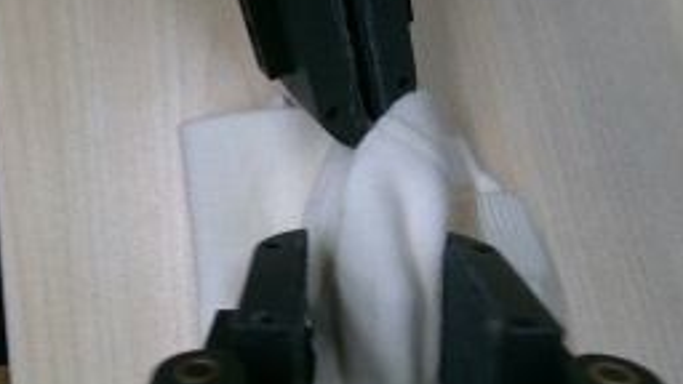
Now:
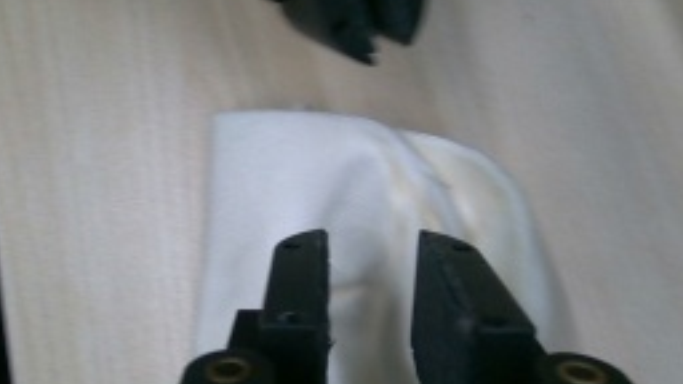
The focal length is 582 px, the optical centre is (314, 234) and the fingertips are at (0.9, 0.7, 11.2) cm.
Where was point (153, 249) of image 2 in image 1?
[166, 234]
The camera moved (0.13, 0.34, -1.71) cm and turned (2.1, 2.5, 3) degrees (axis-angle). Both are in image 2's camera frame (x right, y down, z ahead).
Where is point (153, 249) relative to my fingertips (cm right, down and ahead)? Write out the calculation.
Match in image 1: (166, 234)
Lens distortion: small
With the camera's turn undone = (166, 234) rotated by (-2.1, -2.5, -3) degrees = (139, 264)
Shift in y = 264 - 249 = 15 px
Pixels from centre = 264 - 234 = 30 px
Depth = (focal length * move down - pixels from centre * move ahead) / shift = (582 * 0.34 - 30 * (-1.71)) / 15 = (197.88 - (-51.3)) / 15 = 249.18 / 15 = 16.6 cm
Right of the camera = (x - centre x) * depth / focal length = (153 - 314) * 16.6 / 582 = -4.6 cm
Down from the camera = (y - centre y) * depth / focal length = (249 - 234) * 16.6 / 582 = 0.4 cm
From the fingertips = (right, down, depth) - fingertips = (-4.6, 0.4, 16.6) - (0.9, 0.7, 11.2) = (-5.5, -0.3, 5.4) cm
If I closed now, would that point be between the fingertips? no
